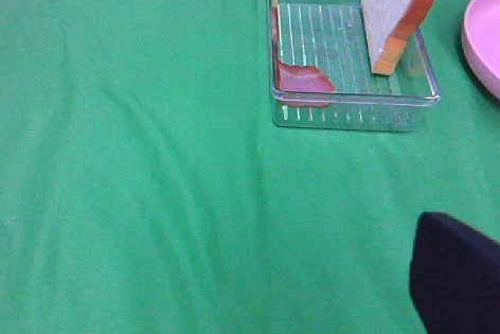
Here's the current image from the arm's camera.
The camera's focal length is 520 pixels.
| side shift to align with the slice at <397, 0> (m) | 0.177 to the right |
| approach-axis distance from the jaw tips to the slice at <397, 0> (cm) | 36.1 |
